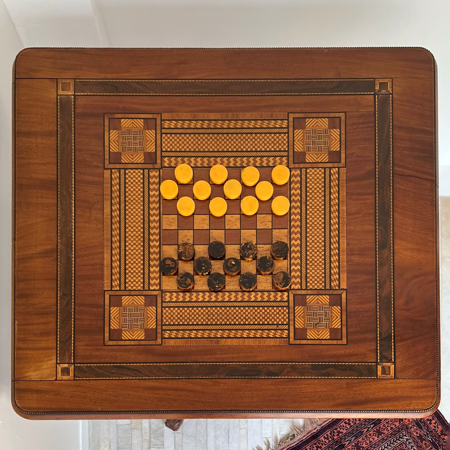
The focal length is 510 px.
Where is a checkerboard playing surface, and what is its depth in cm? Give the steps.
Pixel: (223, 229)
Opposite edges: (161, 228), (287, 231)
Size in pixels = √((287 − 161)² + (231 − 228)²) = 126 px
Actual size ≈ 22.8 cm
Distance from the camera = focal length × actual size ÷ size in pixels = 510 × 22.8 ÷ 126 = 92.3 cm
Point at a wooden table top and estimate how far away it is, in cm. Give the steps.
Pixel: (128, 233)
Opposite edges: (15, 233), (437, 236)
Size in pixels = √((437 − 15)² + (236 − 233)²) = 422 px
Actual size ≈ 75.9 cm
Distance from the camera = focal length × actual size ÷ size in pixels = 510 × 75.9 ÷ 422 = 91.7 cm
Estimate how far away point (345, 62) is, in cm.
92.5
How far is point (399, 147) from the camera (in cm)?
91.8
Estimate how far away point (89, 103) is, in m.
0.922
